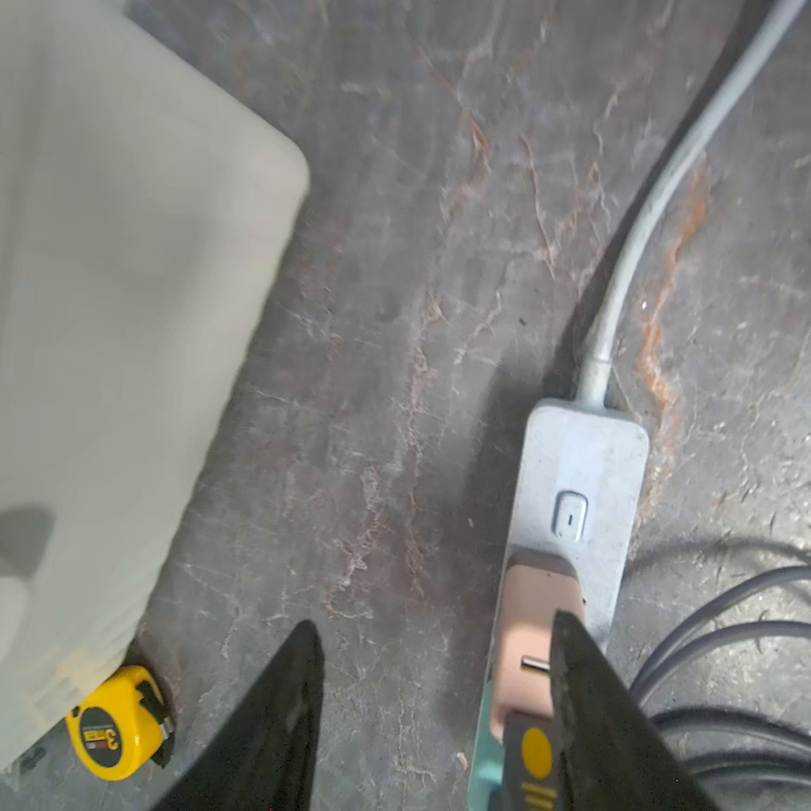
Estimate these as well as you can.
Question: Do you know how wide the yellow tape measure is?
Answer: 2.5 inches

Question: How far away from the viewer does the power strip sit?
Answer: 6.7 inches

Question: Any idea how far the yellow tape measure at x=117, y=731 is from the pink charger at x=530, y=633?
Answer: 10.7 inches

